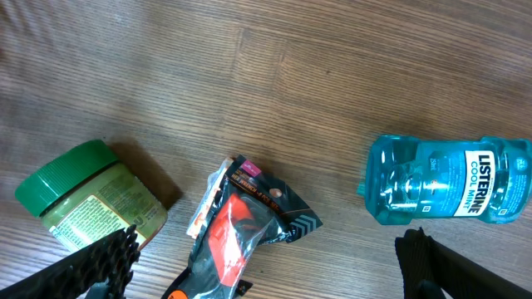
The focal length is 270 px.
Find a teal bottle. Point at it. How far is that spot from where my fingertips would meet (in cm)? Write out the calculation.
Where the fingertips would meet: at (263, 245), depth ≈ 9.5 cm
Teal bottle: at (435, 178), depth ≈ 21.2 cm
Ahead = object depth − fingertip depth = 21.2 − 9.5 = 11.7 cm
Right of the fingertips ≈ 13.5 cm
Down from the fingertips ≈ -1.1 cm
Straight-line distance = √(ahead² + right² + down²) = √(11.7² + 13.5² + (-1.1)²) = 17.9 cm
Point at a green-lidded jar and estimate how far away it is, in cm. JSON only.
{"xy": [84, 194], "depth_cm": 17.8}
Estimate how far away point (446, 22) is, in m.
0.225
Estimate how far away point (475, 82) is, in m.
0.237
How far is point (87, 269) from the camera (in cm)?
7.3
